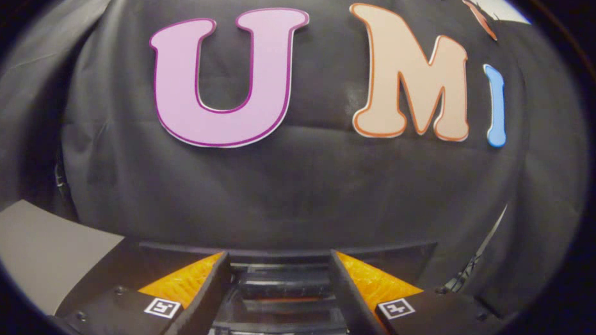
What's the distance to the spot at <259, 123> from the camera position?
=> approx. 13.1 in
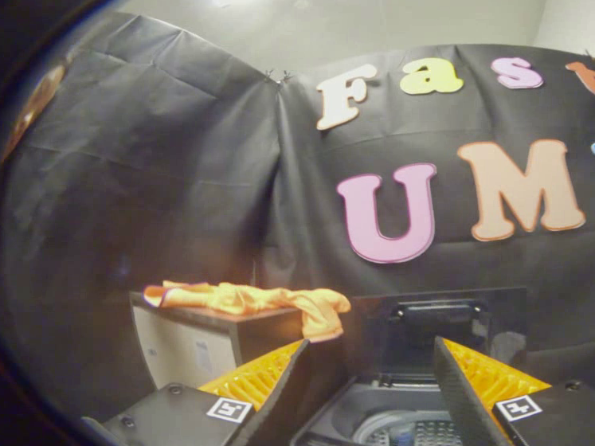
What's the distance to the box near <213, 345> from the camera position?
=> approx. 11.2 in
